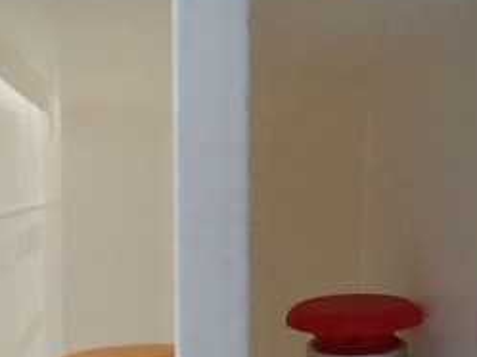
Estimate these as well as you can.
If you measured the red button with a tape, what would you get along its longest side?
Around 37 millimeters.
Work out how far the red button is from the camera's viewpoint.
Around 204 millimeters.
